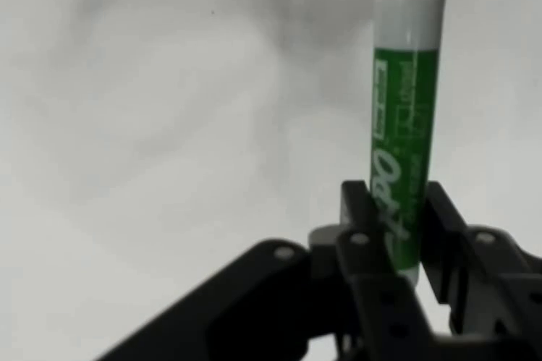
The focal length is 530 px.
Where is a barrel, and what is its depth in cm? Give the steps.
Pixel: (406, 113)
Edges: (371, 127), (432, 132)
Apparent span = √((432 − 371)² + (132 − 127)²) = 61 px
Physical span ≈ 1.8 cm
Distance from the camera = focal length × physical span / apparent span = 530 × 1.8 / 61 = 15.6 cm
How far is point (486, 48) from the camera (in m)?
0.263
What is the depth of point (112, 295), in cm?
33.8
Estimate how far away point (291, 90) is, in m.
0.276
